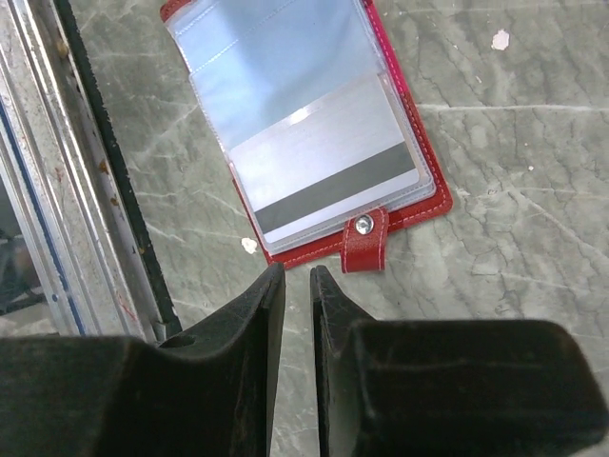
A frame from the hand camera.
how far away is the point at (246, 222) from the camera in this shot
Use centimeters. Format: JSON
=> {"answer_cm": 21.8}
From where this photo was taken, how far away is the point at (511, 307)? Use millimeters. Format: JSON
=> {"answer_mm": 174}
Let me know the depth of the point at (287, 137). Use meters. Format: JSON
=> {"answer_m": 0.185}
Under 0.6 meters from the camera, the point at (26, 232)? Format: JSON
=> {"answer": true}
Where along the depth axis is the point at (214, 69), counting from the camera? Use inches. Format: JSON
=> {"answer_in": 7.6}
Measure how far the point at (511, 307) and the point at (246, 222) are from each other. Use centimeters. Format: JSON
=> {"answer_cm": 14.4}
